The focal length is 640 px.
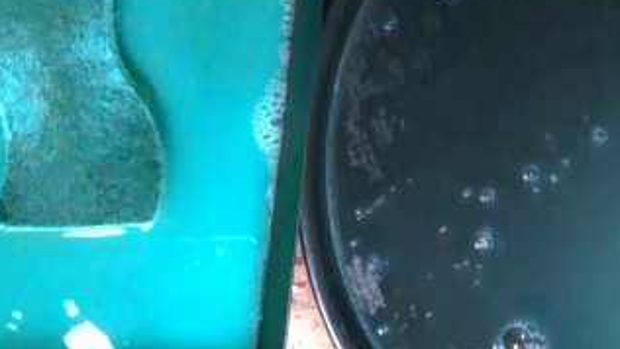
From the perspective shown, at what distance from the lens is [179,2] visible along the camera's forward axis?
26.6 centimetres

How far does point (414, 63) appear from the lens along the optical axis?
0.289 metres

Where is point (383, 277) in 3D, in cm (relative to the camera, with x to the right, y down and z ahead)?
(3.4, 4.8, 29.7)

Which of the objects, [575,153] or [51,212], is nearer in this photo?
[51,212]

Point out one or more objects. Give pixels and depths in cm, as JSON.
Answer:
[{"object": "wet black tray", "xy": [536, 242], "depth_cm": 30.8}, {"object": "green sponge", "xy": [61, 73], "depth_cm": 24.8}]

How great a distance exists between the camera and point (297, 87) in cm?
27.6

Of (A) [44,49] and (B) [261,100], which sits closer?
(A) [44,49]

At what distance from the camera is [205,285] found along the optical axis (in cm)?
28.1

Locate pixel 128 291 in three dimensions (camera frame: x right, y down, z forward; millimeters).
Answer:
(-80, 52, 276)

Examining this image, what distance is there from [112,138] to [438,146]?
143 millimetres

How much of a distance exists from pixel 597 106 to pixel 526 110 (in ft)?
0.115

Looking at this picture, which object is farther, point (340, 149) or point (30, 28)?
point (340, 149)

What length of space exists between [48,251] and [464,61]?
20.1cm

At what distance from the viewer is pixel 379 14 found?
0.932 ft

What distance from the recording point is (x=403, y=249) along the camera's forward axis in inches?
11.70

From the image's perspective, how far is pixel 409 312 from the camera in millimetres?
301

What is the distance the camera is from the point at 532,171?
303mm

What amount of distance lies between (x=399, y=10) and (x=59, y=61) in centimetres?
14.5
